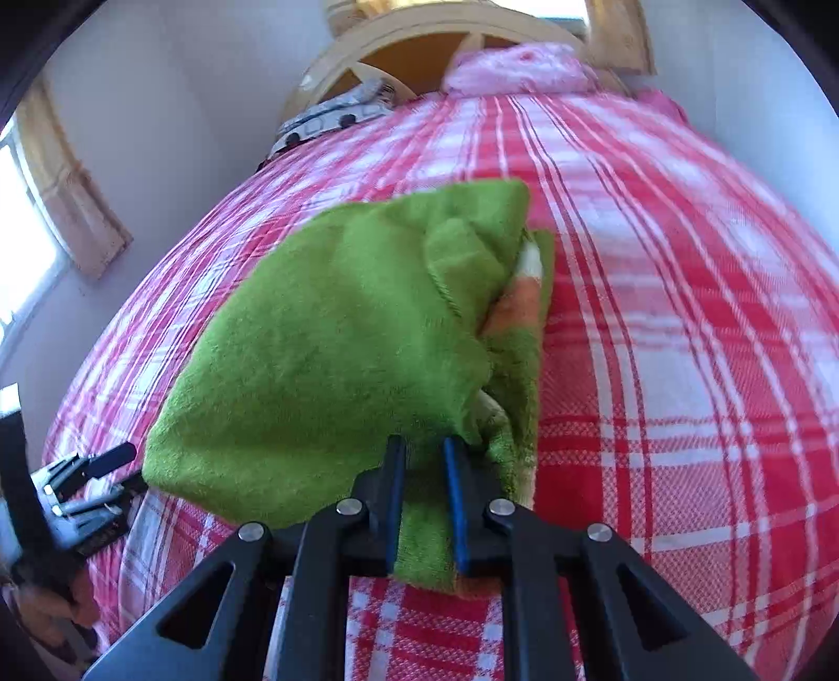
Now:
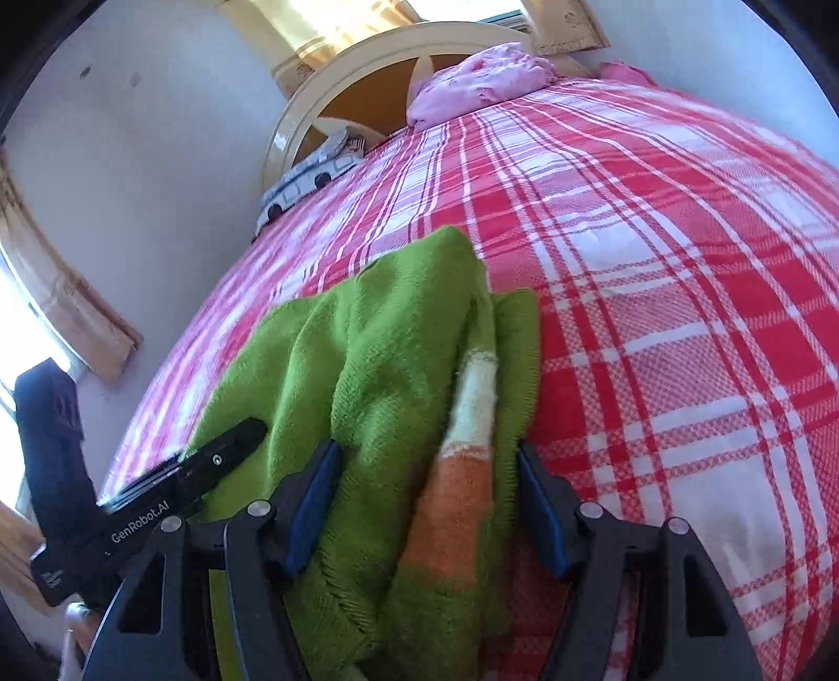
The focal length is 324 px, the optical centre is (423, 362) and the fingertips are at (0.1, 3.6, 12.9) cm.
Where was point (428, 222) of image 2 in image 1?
[469, 175]
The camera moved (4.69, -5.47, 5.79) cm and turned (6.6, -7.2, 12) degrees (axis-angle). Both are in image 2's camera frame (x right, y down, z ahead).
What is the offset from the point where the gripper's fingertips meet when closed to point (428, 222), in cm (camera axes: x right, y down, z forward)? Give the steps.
Same point in image 1: (469, 175)
Lens distortion: noticeable, but triangulation still works here
Without the rotation = (469, 175) rotated by (-6.6, 7.2, -12) degrees = (472, 210)
Disparity in x = 472 - 428 = 44 px
Pixels from centre = 472 - 423 = 49 px
Depth = (focal length * move right - pixels from centre * move ahead) / disparity = (324 * 4.69 - 49 * 5.79) / 44 = (1519.56 - 283.71) / 44 = 1235.85 / 44 = 28.1 cm
Right of the camera ~ 0.4 cm
Down from the camera ~ -13.1 cm
Offset = (right, down, depth) - fingertips = (0.4, -13.1, 28.1) - (0.1, 3.6, 12.9) = (0.3, -16.7, 15.2) cm
Between the fingers? no
